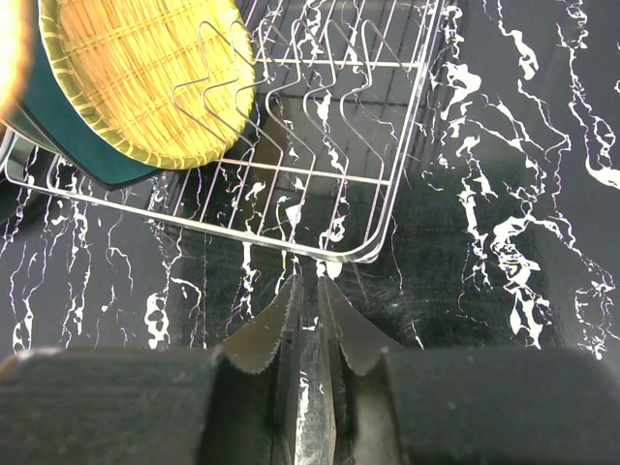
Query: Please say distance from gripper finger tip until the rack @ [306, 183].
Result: 8 in.
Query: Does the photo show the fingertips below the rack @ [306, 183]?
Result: Yes.
